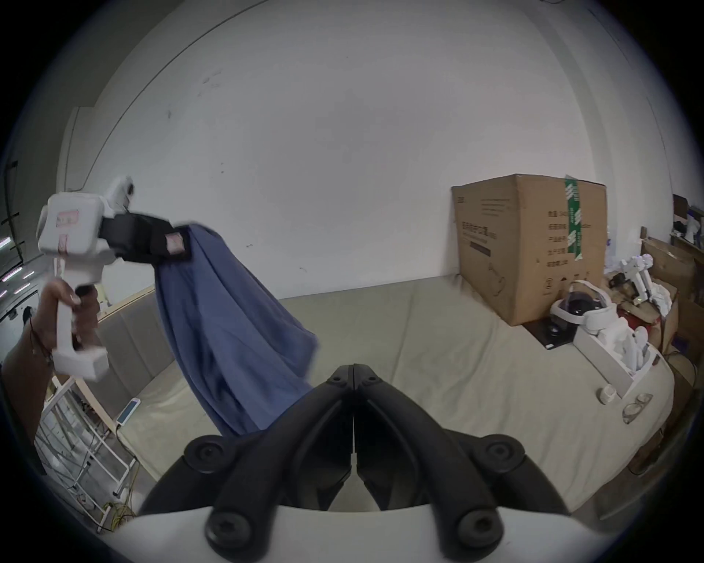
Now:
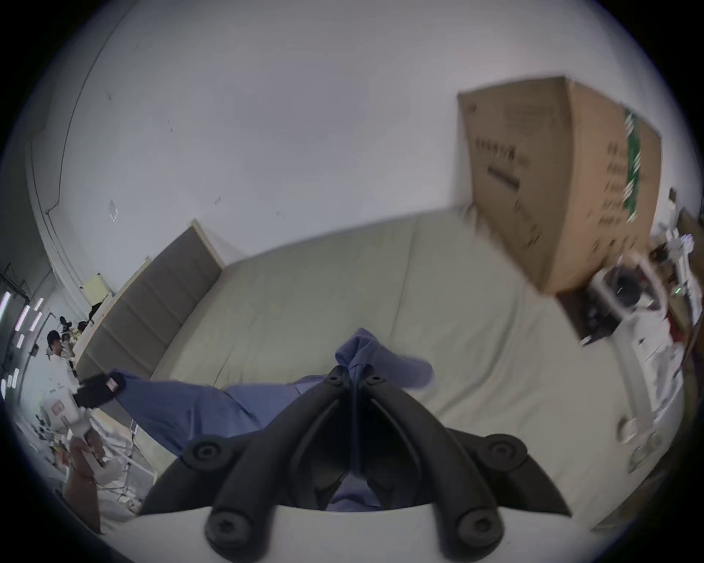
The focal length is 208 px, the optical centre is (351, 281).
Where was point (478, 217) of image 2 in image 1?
[463, 281]
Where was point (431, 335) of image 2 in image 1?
[429, 354]
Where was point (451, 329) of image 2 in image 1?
[443, 350]
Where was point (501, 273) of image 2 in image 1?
[479, 316]
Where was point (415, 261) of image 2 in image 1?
[413, 311]
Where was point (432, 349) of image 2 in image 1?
[430, 362]
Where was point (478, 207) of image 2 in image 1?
[463, 275]
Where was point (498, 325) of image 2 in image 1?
[478, 346]
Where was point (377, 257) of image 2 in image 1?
[383, 308]
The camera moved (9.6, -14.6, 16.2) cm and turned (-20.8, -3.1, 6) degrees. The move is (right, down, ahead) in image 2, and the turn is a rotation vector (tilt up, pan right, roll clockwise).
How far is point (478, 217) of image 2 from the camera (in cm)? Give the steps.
Same point in image 1: (463, 281)
Lens distortion: too large to triangulate
Depth ≈ 74.4 cm
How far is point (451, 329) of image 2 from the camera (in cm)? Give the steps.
Same point in image 1: (443, 350)
Lens distortion: too large to triangulate
Depth ≈ 43.4 cm
